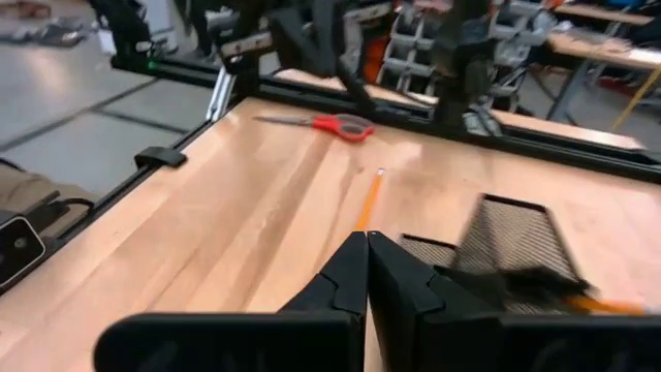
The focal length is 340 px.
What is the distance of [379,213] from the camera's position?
392 mm

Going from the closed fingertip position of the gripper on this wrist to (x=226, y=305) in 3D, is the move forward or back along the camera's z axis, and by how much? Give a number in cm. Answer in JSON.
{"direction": "forward", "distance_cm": 16.7}

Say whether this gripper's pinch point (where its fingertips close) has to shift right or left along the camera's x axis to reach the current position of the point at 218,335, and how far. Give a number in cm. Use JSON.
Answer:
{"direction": "left", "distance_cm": 2.2}

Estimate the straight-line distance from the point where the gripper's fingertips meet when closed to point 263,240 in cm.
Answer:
24.4

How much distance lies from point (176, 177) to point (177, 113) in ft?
6.823

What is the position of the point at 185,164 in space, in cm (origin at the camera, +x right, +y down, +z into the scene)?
(-18.5, -2.8, 42.1)

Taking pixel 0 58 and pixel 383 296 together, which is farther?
pixel 0 58

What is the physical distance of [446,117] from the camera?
0.552 meters

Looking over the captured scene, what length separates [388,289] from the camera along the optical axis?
2.90 inches

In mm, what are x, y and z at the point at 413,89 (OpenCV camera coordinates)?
(513, -616, 2110)

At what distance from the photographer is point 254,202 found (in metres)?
0.381

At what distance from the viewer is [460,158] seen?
1.688 feet

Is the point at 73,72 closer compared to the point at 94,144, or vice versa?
the point at 94,144

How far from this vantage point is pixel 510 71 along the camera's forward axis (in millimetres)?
1855

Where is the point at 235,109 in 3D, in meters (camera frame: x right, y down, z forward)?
(-0.161, -0.131, 0.560)

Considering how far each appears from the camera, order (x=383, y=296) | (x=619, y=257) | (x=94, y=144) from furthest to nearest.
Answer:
(x=94, y=144) → (x=619, y=257) → (x=383, y=296)

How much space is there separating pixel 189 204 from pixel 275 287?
0.477 feet

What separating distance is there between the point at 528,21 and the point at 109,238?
2070 mm

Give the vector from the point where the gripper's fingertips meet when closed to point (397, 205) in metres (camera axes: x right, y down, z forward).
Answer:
(0.068, 0.003, 0.297)

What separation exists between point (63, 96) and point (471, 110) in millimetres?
2677

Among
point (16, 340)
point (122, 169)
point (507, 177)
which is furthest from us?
point (122, 169)

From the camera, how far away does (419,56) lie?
1.958m

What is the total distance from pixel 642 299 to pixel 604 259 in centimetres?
5.0

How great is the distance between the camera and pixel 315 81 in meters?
0.662

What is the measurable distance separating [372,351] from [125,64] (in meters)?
0.657

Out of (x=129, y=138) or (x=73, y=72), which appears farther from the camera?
(x=73, y=72)

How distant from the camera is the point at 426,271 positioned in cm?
7.4
